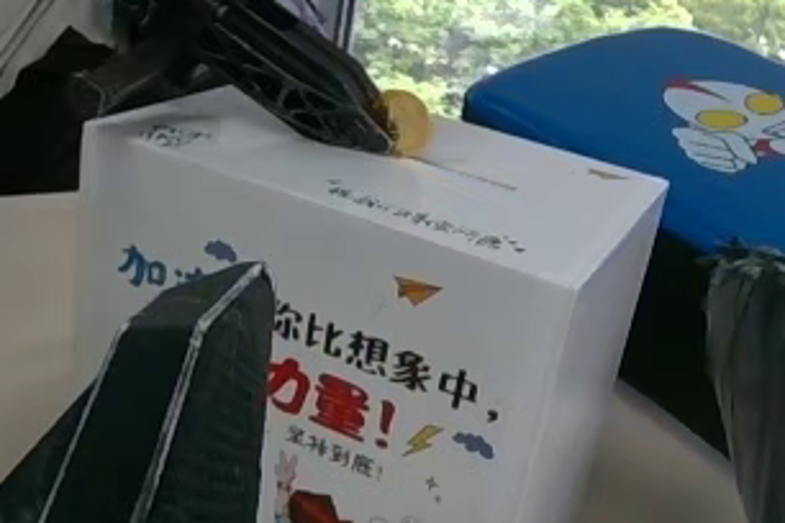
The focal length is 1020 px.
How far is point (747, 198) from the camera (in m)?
0.459
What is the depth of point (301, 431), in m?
0.305
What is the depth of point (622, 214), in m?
0.322
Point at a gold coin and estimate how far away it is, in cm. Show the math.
Location: (409, 116)
Opposite edges: (402, 91), (416, 151)
Apparent span = √((416 − 402)² + (151 − 91)²) = 62 px
Actual span ≈ 2.1 cm
Depth = focal length × actual span ÷ apparent span = 1020 × 2.1 ÷ 62 = 34.5 cm
